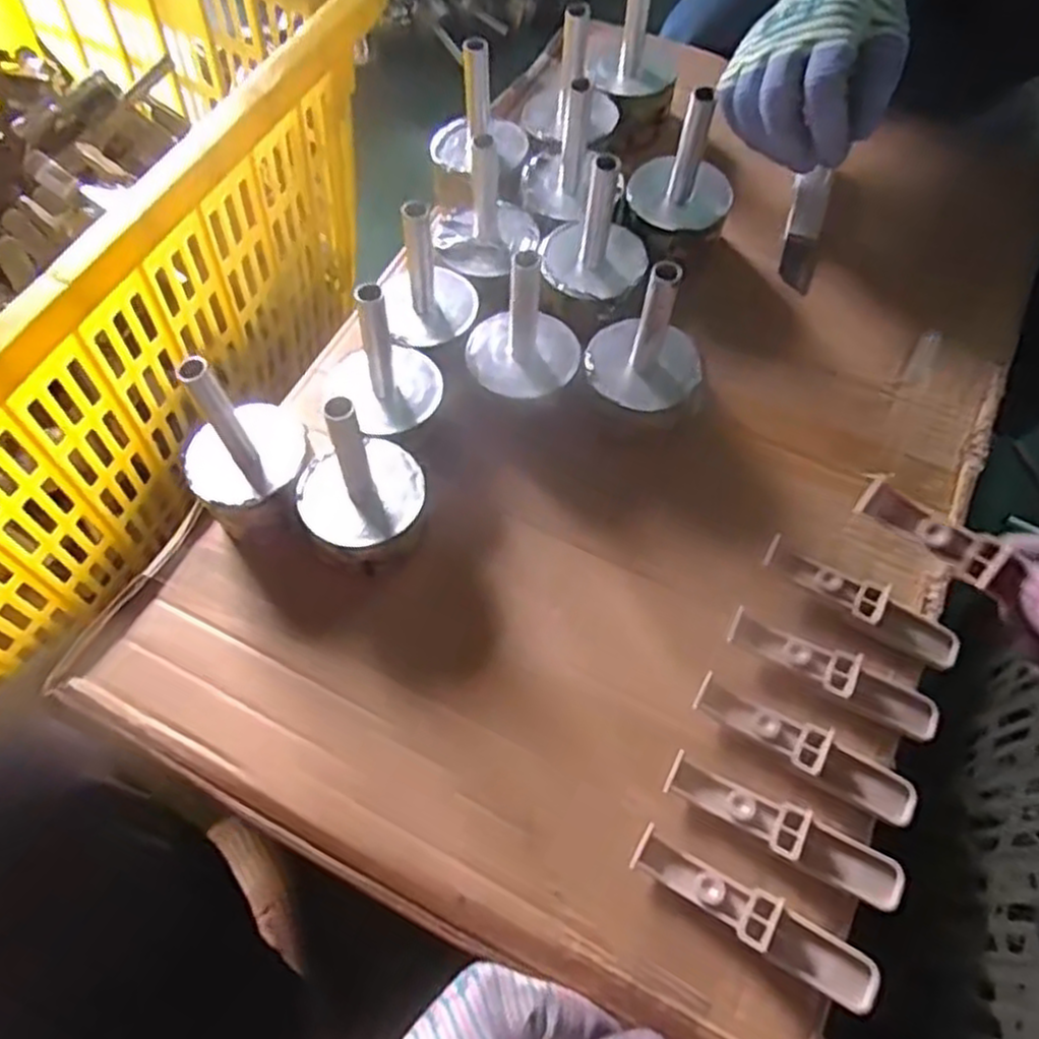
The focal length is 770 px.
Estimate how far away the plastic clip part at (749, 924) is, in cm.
31.4
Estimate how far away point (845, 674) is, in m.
0.358
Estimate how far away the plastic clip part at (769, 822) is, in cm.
33.0
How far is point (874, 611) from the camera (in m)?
0.372
